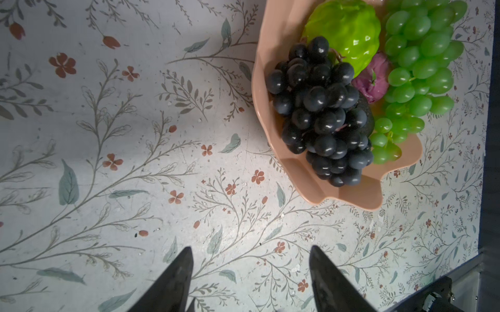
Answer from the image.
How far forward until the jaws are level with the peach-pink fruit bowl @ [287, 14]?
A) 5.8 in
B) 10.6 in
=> A
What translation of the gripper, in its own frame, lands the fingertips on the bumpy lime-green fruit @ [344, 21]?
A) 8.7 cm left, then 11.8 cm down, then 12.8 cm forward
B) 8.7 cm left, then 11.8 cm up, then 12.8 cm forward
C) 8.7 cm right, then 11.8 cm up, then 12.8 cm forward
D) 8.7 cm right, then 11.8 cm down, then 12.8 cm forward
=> C
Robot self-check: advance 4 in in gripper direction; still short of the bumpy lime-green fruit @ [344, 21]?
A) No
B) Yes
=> B
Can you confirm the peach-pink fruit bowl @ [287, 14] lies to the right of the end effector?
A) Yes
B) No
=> A
